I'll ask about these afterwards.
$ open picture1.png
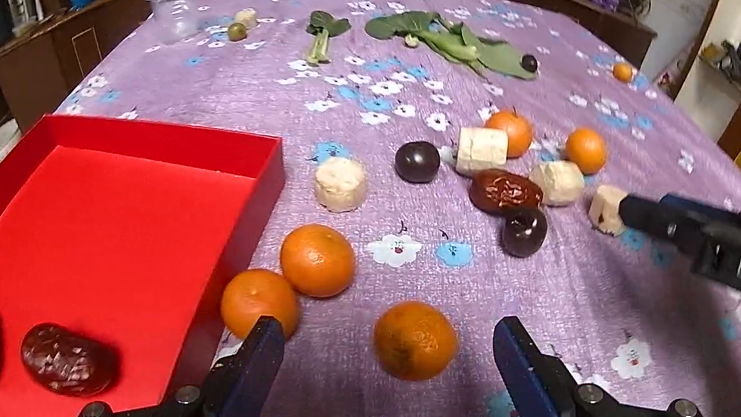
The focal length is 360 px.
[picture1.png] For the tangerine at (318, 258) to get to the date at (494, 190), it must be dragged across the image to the right.
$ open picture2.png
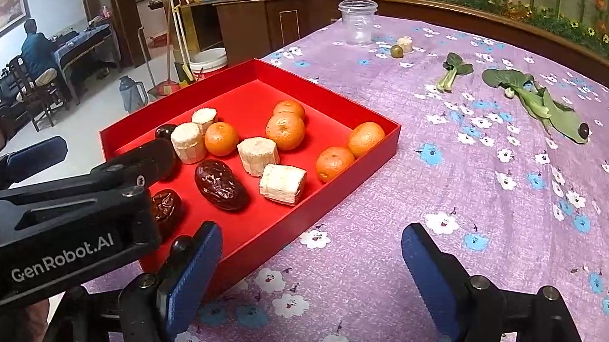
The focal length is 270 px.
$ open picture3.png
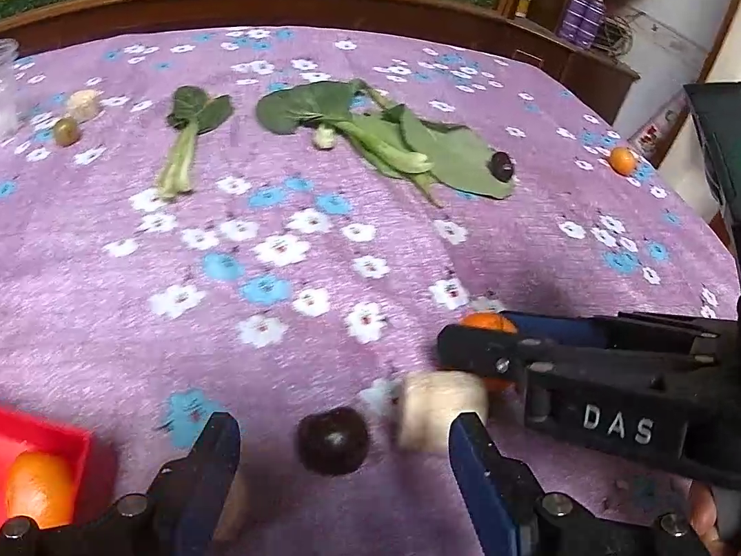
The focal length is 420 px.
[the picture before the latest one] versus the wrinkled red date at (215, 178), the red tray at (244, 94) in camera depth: farther
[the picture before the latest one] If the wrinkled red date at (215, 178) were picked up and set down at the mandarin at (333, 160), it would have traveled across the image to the right.
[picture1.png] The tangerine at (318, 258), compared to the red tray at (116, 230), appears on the right side in the image.
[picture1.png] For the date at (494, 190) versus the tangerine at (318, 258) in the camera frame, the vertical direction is up.
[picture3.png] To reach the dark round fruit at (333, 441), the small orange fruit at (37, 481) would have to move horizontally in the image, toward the right.
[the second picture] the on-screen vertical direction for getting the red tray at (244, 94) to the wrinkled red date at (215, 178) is down
